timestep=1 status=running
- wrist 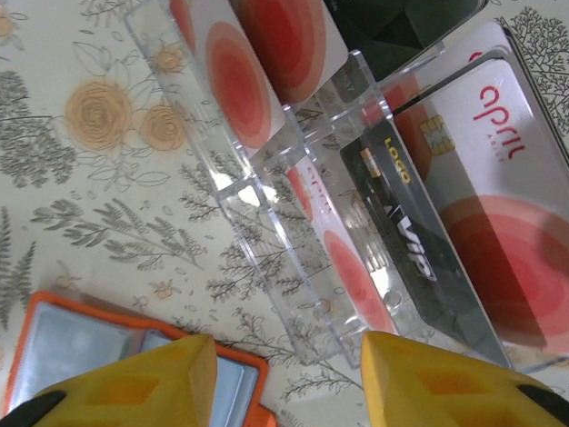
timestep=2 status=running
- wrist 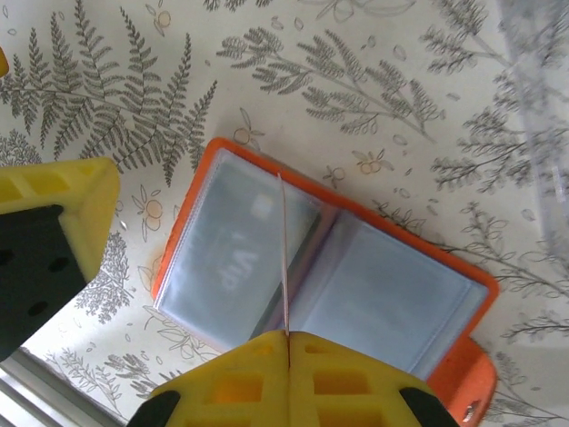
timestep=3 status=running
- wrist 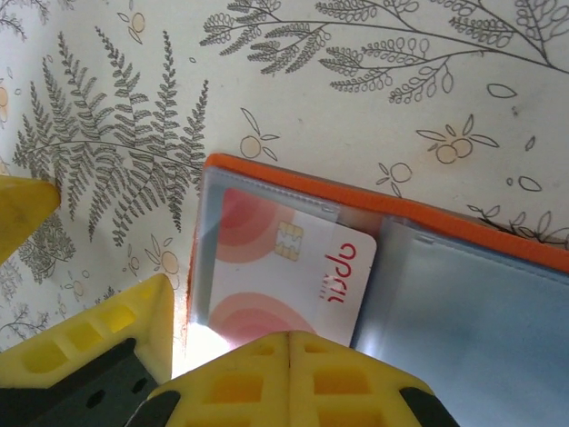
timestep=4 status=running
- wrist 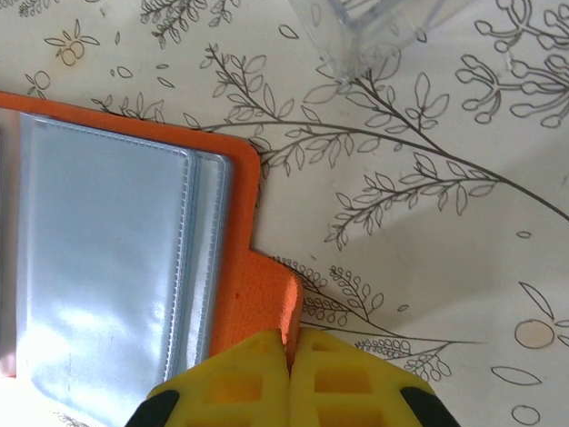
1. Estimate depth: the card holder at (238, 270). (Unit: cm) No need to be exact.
10
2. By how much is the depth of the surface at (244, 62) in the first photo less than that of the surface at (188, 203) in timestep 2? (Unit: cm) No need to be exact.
4
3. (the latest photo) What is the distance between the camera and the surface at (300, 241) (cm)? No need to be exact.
10
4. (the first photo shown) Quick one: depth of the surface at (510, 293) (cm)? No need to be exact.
11
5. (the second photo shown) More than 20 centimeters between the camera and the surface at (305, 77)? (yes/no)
No.
